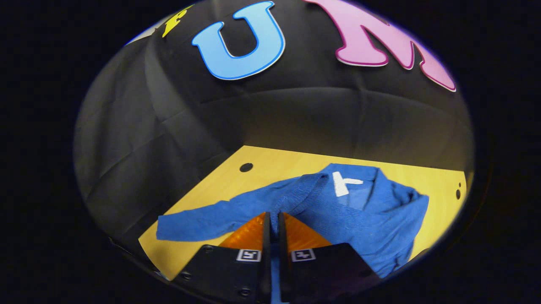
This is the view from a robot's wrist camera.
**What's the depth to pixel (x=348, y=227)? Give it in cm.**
17.5

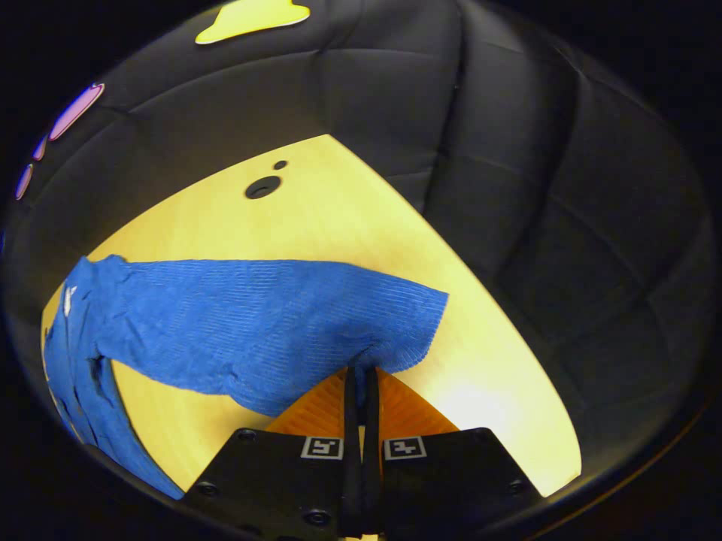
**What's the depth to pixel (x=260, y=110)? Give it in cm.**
27.6

